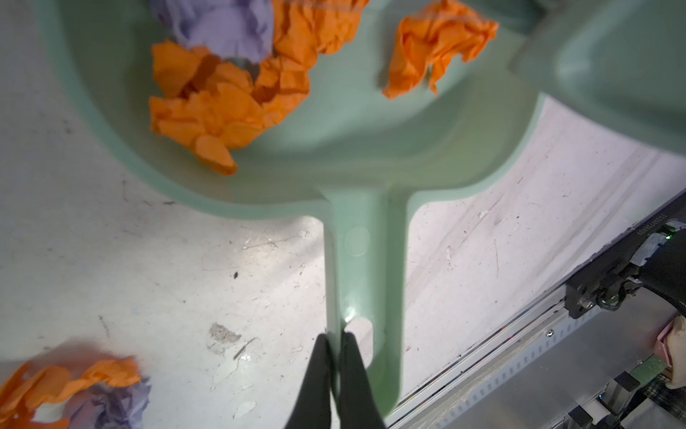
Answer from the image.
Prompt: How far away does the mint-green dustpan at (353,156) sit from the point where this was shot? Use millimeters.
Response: around 102 mm

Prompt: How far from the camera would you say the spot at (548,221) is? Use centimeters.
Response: around 18.9 cm

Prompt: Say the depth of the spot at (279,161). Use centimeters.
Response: around 9.4 cm

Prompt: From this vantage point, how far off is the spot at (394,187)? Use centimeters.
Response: around 8.4 cm

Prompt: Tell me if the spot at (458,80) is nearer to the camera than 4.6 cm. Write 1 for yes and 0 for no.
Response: 0

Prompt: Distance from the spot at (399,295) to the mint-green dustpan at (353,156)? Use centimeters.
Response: around 5.5 cm

